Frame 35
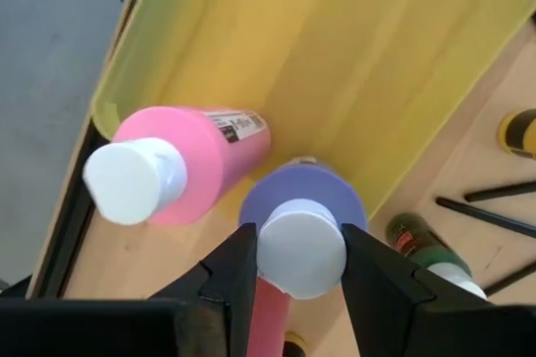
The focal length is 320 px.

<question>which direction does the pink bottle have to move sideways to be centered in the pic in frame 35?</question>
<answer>right</answer>
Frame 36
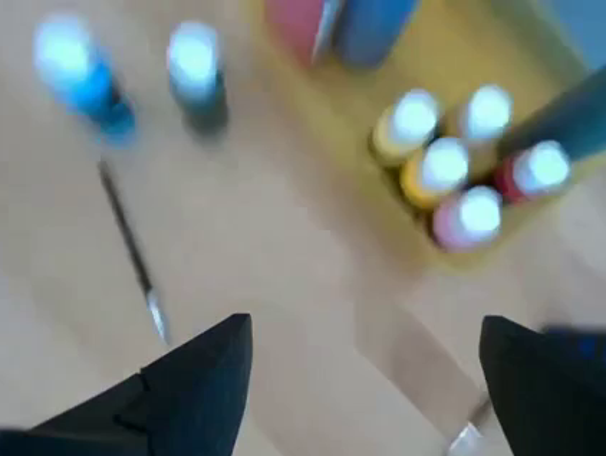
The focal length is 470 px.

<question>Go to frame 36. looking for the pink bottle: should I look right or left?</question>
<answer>right</answer>
